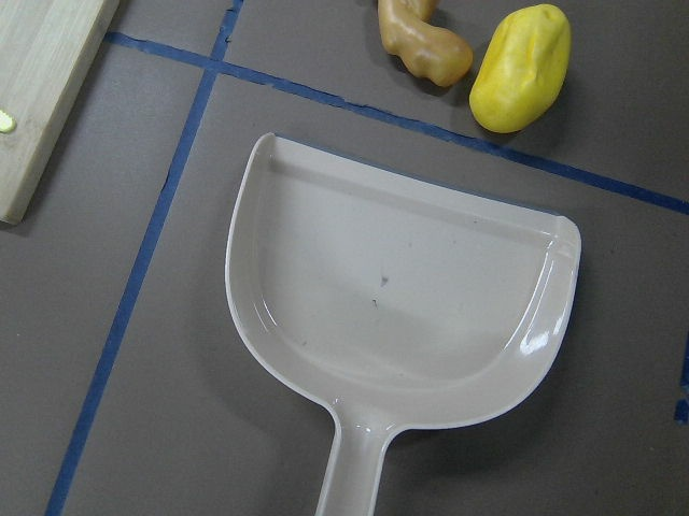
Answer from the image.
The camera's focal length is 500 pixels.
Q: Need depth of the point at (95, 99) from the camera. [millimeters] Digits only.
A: 369
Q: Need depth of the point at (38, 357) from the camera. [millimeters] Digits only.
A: 337
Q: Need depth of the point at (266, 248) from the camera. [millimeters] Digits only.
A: 356
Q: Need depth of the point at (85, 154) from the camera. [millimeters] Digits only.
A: 361
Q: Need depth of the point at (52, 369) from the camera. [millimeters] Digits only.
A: 336
